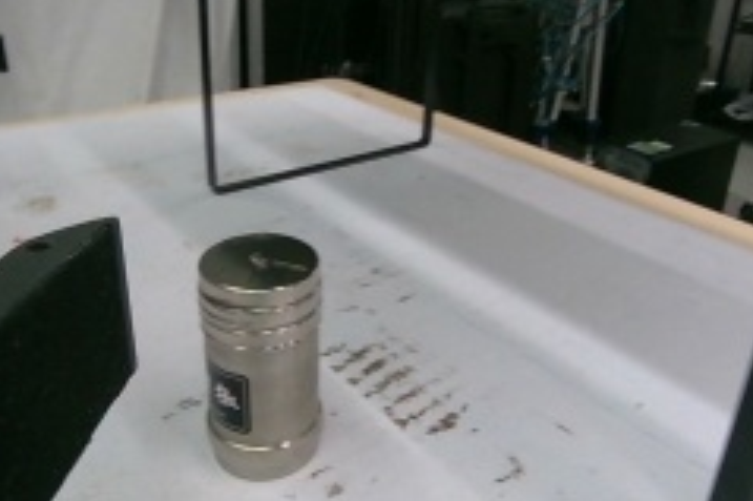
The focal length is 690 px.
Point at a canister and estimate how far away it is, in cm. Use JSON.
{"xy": [256, 354], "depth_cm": 22.0}
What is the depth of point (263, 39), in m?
2.104
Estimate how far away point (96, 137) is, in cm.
57.2
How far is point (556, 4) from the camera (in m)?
2.349
